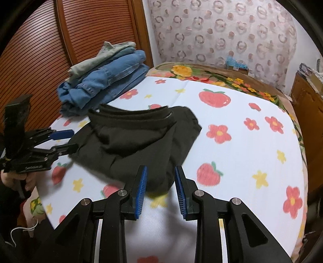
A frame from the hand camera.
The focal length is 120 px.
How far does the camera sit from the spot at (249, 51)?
About 1053 mm.
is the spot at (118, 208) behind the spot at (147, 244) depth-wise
No.
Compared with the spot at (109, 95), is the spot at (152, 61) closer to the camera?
No.
